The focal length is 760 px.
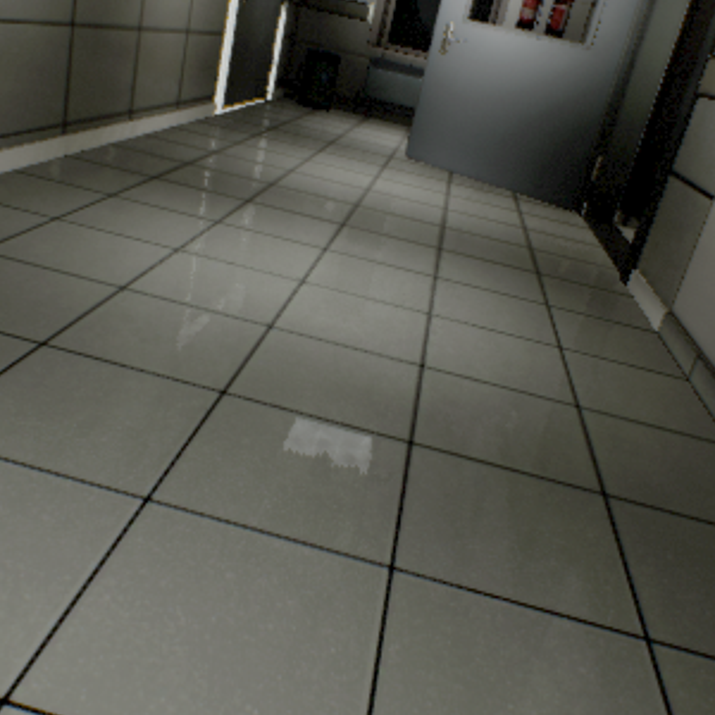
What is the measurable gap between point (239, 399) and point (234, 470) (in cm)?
32

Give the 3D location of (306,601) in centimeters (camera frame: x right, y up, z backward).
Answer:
(-9, -43, -138)

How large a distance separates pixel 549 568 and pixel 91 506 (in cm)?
93

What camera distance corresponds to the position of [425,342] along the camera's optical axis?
2620mm

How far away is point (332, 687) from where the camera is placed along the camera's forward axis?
4.02 ft

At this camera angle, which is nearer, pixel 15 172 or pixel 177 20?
pixel 15 172

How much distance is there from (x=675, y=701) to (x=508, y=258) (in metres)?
2.80

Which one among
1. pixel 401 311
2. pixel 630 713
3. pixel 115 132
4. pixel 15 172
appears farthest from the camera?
pixel 115 132

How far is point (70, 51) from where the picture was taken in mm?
3655

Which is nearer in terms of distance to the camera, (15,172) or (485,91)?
(15,172)

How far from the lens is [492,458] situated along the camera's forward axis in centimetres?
199

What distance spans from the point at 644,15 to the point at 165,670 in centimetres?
517

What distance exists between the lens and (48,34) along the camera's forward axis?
135 inches

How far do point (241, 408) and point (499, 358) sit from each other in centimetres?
105

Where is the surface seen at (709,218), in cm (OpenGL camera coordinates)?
(141, 57, -306)

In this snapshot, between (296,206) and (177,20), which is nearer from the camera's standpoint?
(296,206)

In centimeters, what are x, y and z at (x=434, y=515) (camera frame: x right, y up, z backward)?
(17, -34, -170)

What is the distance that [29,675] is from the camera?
1.12 meters

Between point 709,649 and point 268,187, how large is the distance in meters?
3.31

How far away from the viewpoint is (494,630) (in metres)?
1.42

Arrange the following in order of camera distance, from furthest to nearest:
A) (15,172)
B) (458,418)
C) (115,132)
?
(115,132), (15,172), (458,418)

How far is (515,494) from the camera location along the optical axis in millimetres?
1861

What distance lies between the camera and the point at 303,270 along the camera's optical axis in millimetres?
3029
